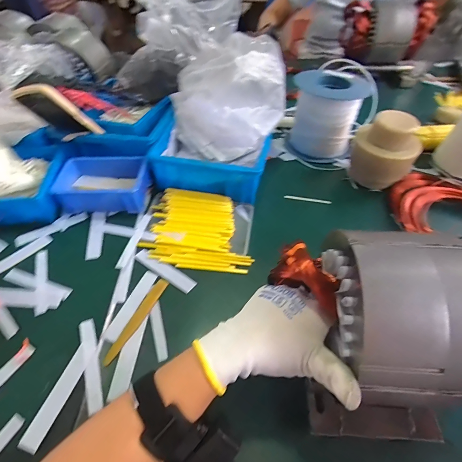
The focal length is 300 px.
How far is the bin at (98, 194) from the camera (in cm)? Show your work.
Edge pixels: (52, 185), (150, 185)
Actual span ≈ 17.4 cm
Apparent span = 150 - 52 = 98 px
Distance = focal length × actual span / apparent span = 300 × 17.4 / 98 = 53.3 cm
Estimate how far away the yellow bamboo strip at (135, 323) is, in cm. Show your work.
Edge pixels: (164, 279), (105, 366)
Actual span ≈ 14.2 cm
Apparent span = √((164 - 105)² + (366 - 279)²) = 105 px
Distance = focal length × actual span / apparent span = 300 × 14.2 / 105 = 40.6 cm
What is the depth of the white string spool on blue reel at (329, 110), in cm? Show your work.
Edge pixels: (329, 70), (329, 162)
Actual span ≈ 19.8 cm
Apparent span = 162 - 70 = 92 px
Distance = focal length × actual span / apparent span = 300 × 19.8 / 92 = 64.6 cm
